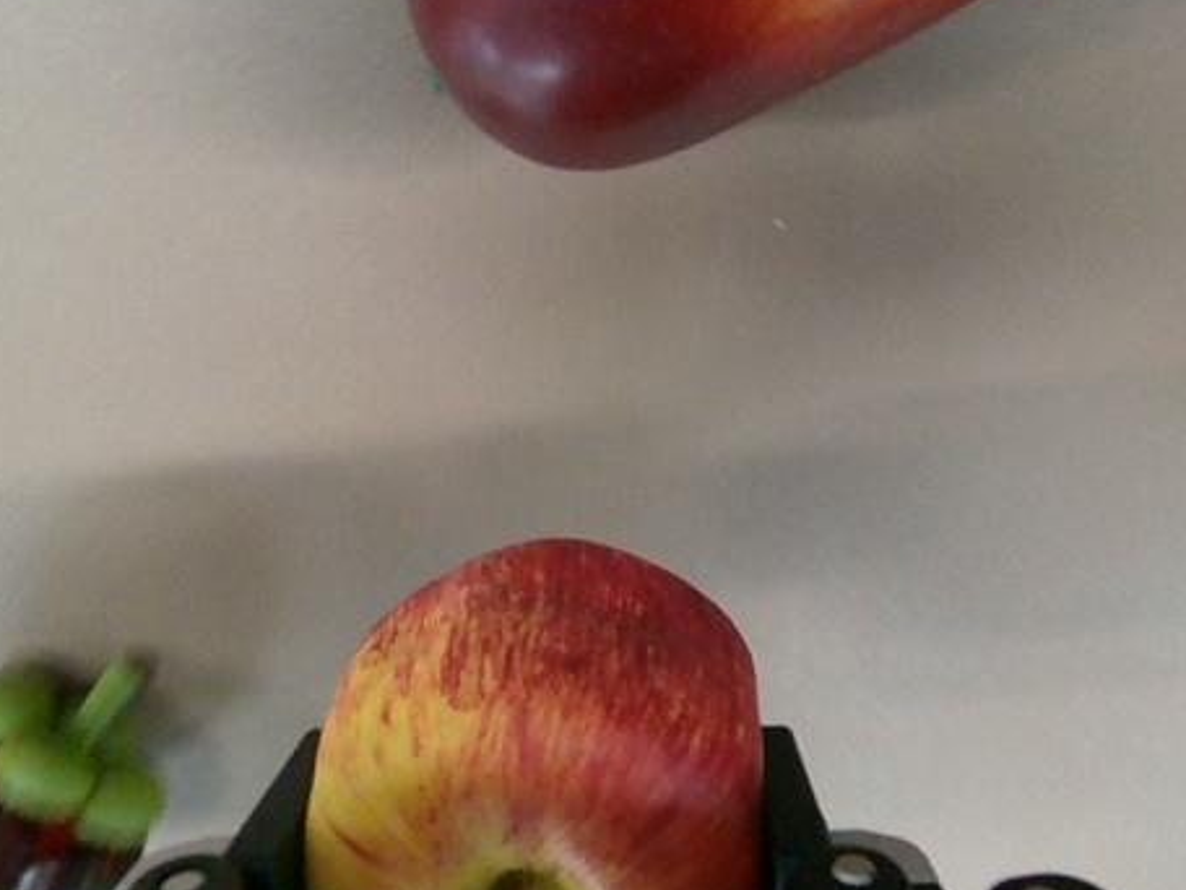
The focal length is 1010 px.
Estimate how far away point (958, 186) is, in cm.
18.4
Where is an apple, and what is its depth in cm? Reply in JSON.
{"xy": [534, 818], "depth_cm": 11.8}
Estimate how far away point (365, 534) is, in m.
0.23
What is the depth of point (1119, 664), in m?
0.24
